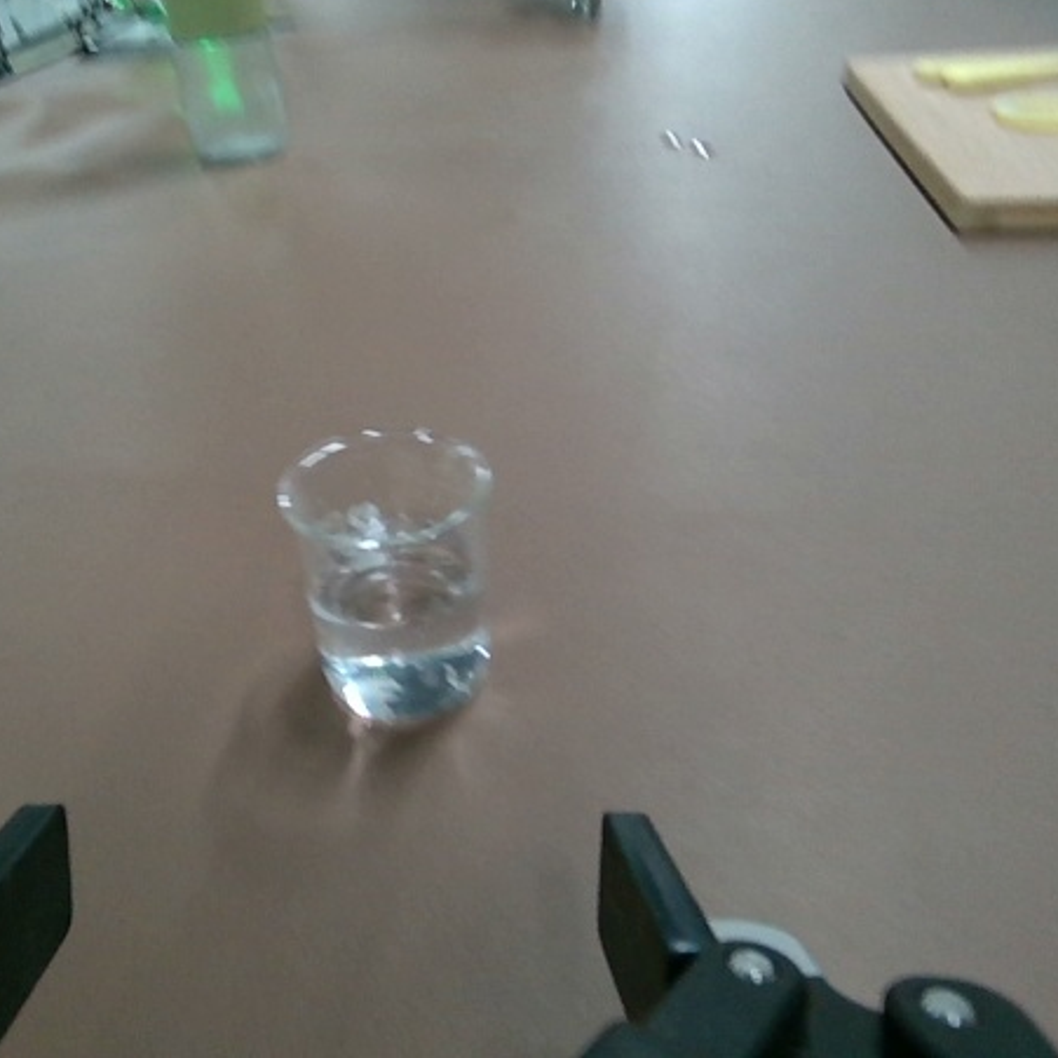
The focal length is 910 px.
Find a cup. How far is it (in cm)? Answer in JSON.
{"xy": [399, 578], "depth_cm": 21.6}
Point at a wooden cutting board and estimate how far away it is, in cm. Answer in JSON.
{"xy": [998, 179], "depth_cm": 46.3}
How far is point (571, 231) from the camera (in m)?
0.499
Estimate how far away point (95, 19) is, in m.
1.117
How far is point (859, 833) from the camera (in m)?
0.195
